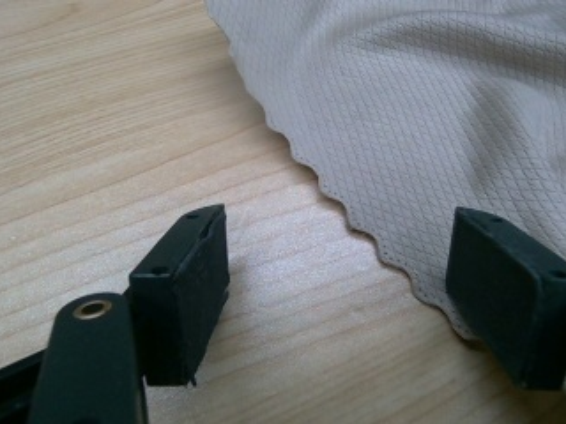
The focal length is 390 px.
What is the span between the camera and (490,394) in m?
0.090

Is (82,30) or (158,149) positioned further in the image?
(82,30)

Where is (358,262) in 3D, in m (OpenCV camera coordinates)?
(0.022, 0.014, 0.109)

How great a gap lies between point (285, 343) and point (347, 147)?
0.068m

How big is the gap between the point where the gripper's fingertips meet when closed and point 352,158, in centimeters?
3.1

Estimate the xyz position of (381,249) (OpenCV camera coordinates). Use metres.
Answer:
(0.029, 0.011, 0.111)

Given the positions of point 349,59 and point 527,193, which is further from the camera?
point 349,59

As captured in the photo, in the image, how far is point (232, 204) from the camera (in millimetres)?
121

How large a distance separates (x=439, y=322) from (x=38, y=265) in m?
0.113

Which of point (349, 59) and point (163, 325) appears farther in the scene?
point (349, 59)

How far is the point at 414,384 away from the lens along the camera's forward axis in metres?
0.092

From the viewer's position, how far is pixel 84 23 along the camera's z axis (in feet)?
0.557

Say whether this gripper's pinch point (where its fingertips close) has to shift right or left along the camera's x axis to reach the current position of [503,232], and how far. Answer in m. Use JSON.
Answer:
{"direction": "right", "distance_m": 0.030}

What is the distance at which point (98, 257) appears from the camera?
0.113 meters

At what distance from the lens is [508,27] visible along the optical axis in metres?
0.145

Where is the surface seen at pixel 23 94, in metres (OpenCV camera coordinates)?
(-0.097, -0.044, 0.148)

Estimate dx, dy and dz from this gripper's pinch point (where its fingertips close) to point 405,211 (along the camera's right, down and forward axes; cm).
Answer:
(2.3, -0.8, 0.4)

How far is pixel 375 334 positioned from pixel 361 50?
11.5 centimetres

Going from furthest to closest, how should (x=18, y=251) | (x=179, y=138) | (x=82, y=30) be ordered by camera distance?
1. (x=82, y=30)
2. (x=179, y=138)
3. (x=18, y=251)

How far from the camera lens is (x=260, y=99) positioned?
0.461ft

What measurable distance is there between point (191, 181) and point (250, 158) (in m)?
0.021

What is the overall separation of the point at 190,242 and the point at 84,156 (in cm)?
7.9

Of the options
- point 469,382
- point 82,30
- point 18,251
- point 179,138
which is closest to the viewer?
point 469,382

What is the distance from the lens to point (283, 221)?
117mm

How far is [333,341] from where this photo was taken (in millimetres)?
98

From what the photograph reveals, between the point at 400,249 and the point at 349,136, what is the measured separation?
45 mm

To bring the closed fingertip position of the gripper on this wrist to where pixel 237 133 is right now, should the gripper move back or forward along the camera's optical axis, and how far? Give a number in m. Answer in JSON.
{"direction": "forward", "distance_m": 0.022}
